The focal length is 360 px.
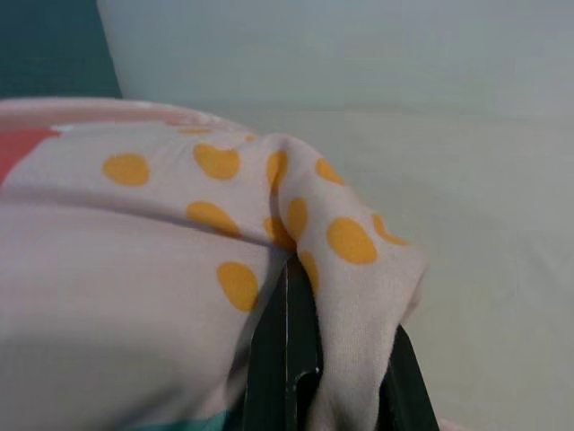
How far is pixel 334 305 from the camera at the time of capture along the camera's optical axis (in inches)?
2.79

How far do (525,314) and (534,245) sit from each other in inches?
4.82

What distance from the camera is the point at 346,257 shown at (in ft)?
0.253

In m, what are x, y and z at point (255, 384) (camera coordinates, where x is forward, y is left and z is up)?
(0.069, 0.006, -0.032)

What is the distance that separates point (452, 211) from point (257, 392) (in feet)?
1.576

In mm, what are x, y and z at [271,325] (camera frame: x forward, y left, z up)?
(74, 3, -23)

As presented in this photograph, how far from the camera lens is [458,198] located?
0.515 meters

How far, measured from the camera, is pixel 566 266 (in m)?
0.413

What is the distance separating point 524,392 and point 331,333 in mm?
318

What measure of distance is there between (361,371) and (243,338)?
0.106ft

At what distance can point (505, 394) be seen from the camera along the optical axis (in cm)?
29.3

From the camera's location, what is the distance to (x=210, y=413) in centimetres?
7.5

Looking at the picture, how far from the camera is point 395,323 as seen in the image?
2.65 inches

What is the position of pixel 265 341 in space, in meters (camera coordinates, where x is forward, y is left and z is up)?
(0.074, 0.004, -0.026)

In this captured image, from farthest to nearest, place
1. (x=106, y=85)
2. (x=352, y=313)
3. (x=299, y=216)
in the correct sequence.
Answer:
(x=106, y=85) > (x=299, y=216) > (x=352, y=313)

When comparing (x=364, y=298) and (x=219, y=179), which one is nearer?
(x=364, y=298)

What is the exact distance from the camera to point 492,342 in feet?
1.082

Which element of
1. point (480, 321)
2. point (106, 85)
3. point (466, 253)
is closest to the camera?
point (480, 321)

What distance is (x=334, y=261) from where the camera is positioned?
77 millimetres

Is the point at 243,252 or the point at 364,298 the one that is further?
the point at 243,252

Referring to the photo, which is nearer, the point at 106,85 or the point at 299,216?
the point at 299,216

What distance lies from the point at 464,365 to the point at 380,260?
29.6cm

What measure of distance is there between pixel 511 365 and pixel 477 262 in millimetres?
127
